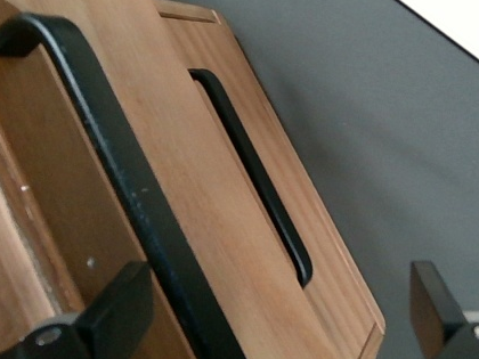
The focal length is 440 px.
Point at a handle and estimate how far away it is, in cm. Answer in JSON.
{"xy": [205, 78], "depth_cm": 30.4}
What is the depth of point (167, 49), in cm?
24.5
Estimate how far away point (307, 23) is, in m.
0.403
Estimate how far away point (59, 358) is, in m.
0.089
